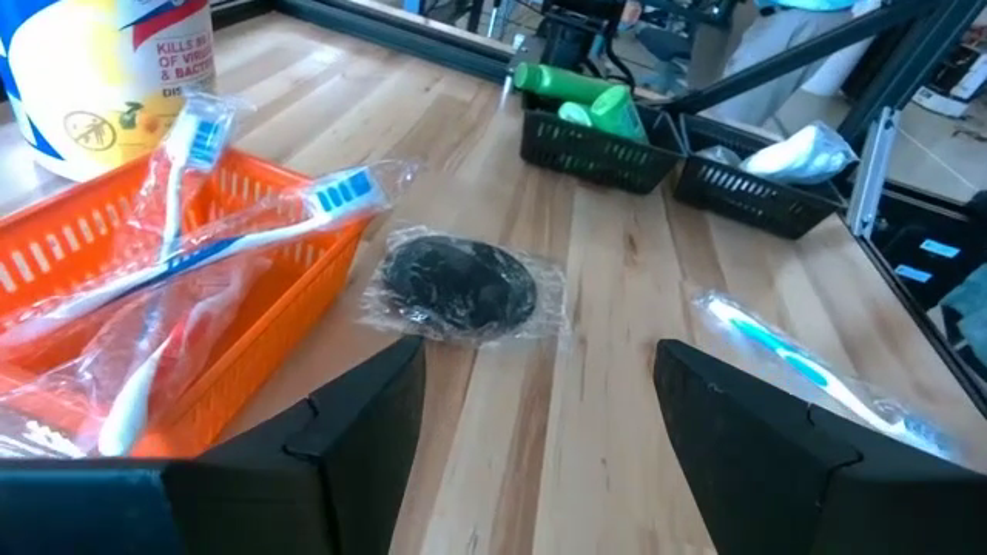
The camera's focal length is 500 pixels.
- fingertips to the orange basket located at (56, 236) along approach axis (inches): 4.2
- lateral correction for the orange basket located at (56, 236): left
